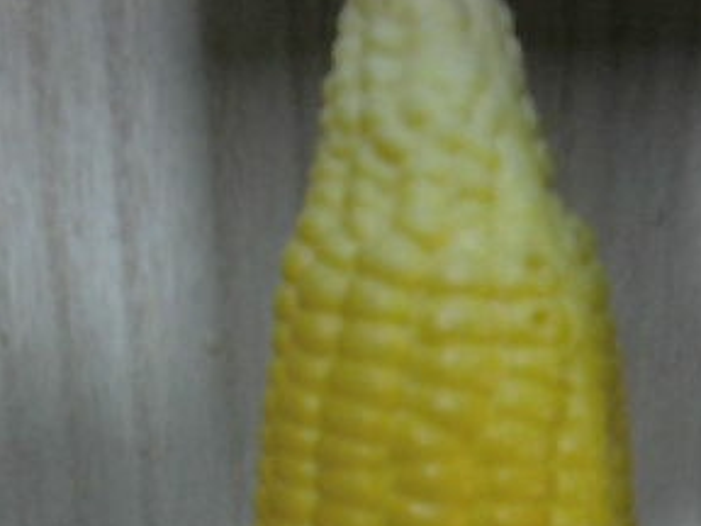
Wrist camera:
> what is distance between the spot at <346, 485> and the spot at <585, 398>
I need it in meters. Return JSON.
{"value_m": 0.026}
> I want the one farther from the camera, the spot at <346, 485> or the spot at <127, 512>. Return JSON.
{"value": "spot at <127, 512>"}
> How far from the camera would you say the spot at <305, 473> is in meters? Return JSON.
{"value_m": 0.117}
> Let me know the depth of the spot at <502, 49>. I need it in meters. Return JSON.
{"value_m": 0.116}
